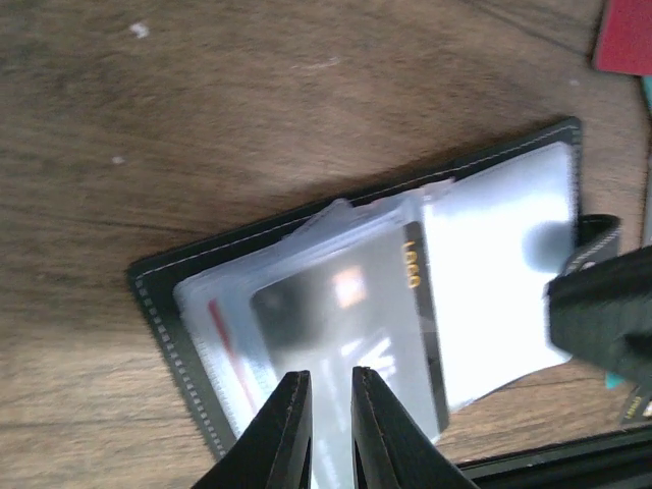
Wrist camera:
Give the depth of the dark card at [346, 336] relative to the camera. Use cm. Leave out the unit. -> 11.4
Next, the distance between the point at [269, 443] and the dark card at [346, 336]. Use cm. Leave out the unit. -> 5.5
How much is the distance from the point at [318, 279] to the point at [382, 104], in cm? Leave out the unit. -> 5.4
